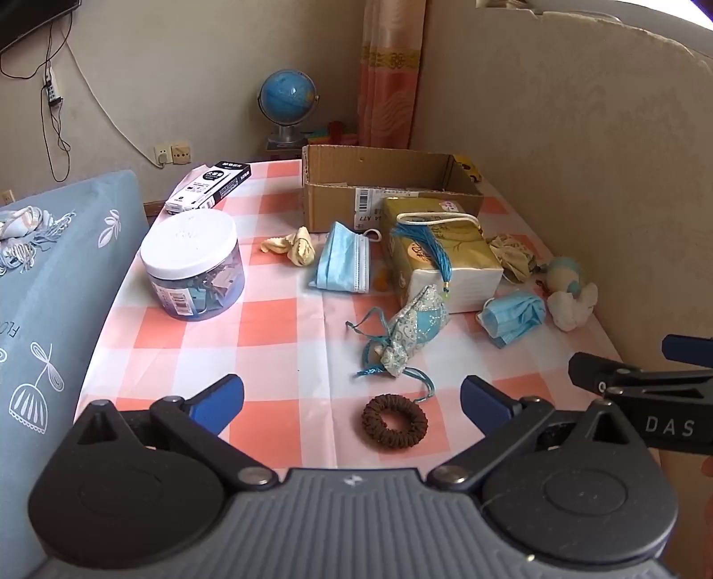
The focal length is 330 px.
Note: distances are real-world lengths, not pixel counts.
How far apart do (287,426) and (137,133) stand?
4.822 ft

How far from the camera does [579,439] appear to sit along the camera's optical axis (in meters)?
0.06

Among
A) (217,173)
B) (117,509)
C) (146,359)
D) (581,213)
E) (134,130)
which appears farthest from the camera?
(134,130)

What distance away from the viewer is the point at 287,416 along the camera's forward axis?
24.1 centimetres

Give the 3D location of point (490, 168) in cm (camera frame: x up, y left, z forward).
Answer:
(25.6, -26.9, 57.3)

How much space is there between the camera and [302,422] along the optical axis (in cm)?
23.8

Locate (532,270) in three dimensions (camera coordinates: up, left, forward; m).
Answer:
(0.037, -0.232, 0.383)

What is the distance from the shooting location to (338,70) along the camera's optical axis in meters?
1.10

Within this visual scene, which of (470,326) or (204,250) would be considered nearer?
(204,250)

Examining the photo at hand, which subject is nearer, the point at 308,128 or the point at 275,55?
the point at 275,55

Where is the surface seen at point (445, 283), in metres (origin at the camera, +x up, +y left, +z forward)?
(0.014, -0.081, 0.281)

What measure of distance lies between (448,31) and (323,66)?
2.091ft

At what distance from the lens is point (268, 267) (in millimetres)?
361

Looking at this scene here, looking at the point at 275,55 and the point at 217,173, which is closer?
the point at 217,173

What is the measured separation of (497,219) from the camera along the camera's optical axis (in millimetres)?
476

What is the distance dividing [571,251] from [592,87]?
0.787 feet

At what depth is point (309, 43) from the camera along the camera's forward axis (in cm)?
99.3

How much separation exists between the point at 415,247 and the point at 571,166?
293 mm

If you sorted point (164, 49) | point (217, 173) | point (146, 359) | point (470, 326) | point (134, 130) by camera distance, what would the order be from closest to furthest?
point (146, 359), point (470, 326), point (217, 173), point (164, 49), point (134, 130)

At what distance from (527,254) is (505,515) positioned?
0.37m

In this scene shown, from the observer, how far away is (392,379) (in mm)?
271

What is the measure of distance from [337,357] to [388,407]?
6.7 centimetres

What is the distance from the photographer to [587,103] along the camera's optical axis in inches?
11.88
